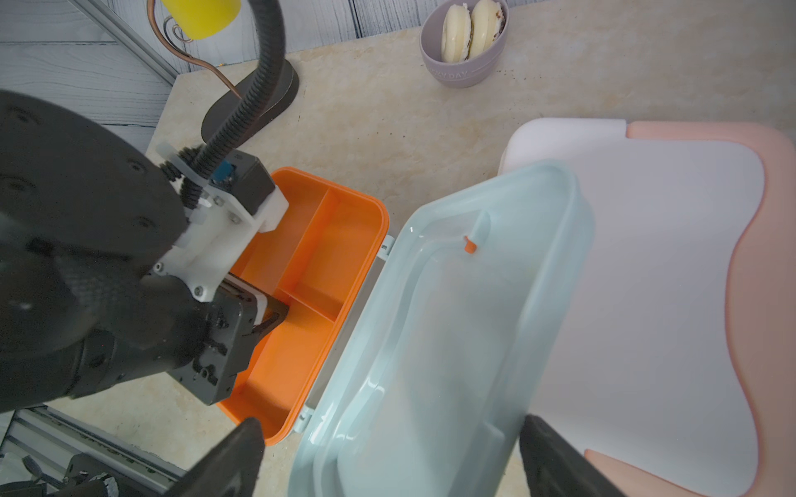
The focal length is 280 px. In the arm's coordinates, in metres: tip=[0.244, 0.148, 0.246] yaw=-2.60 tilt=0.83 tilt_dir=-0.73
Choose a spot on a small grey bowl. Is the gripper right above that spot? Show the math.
Small grey bowl: pixel (460, 75)
Going straight down, the gripper lands at: (436, 394)
Error right in the picture ≈ 0.029 m
Error up in the picture ≈ 0.355 m
Picture right, in the arm's axes = (cos(yaw), sin(yaw)) = (cos(-2.60), sin(-2.60)) = (-0.857, -0.516)
Picture up, in the arm's axes = (-sin(yaw), cos(yaw)) = (0.516, -0.857)
Move = error right × picture right + error up × picture up = 0.029 × (-0.857, -0.516) + 0.355 × (0.516, -0.857) = (0.158, -0.319) m
New position = tip + move = (0.244, 0.148) + (0.158, -0.319) = (0.402, -0.171) m
Distance to move = √(0.158² + (-0.319)²) = 0.356 m
Lined up (within 0.02 m)? 0.356 ≥ 0.02, so no
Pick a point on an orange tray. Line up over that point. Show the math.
Orange tray: pixel (308, 263)
Going straight down, the gripper lands at: (436, 394)
Error right in the picture ≈ -0.128 m
Error up in the picture ≈ 0.102 m
Picture right, in the arm's axes = (cos(yaw), sin(yaw)) = (cos(-2.60), sin(-2.60)) = (-0.857, -0.516)
Picture up, in the arm's axes = (-sin(yaw), cos(yaw)) = (0.516, -0.857)
Move = error right × picture right + error up × picture up = -0.128 × (-0.857, -0.516) + 0.102 × (0.516, -0.857) = (0.162, -0.021) m
New position = tip + move = (0.244, 0.148) + (0.162, -0.021) = (0.406, 0.127) m
Distance to move = √(0.162² + (-0.021)²) = 0.163 m
Lined up to begin with (within 0.02 m)? 0.163 ≥ 0.02, so no
